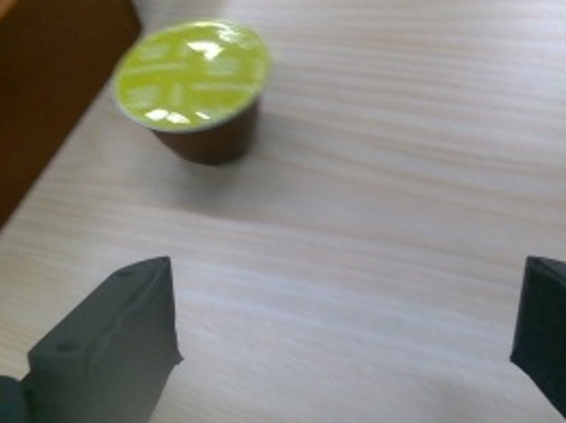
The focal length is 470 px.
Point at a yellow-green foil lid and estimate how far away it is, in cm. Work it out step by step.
Location: (191, 74)
Edge pixels: (115, 76), (266, 76)
Span in the image = 266 - 115 = 151 px
True span ≈ 5.2 cm
Depth = focal length · true span / span in the image = 470 · 5.2 / 151 = 16.2 cm
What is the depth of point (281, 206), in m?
0.172
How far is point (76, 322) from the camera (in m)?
0.072
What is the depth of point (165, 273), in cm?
9.2
